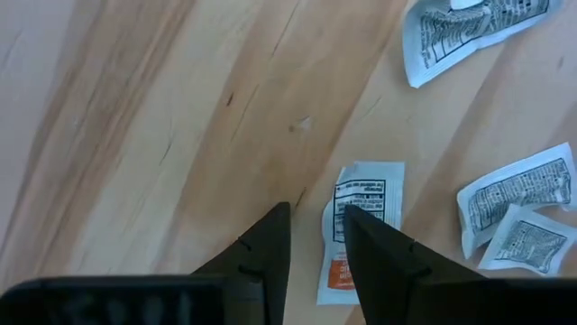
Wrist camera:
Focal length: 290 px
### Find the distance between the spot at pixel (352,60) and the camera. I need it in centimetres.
10.1 centimetres

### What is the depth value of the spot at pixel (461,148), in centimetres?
12.0 centimetres

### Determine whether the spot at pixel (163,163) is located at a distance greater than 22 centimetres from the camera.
no

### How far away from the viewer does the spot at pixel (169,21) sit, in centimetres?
8.8 centimetres

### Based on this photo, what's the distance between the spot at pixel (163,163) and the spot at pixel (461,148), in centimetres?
11.6 centimetres

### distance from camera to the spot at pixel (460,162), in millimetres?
122 millimetres

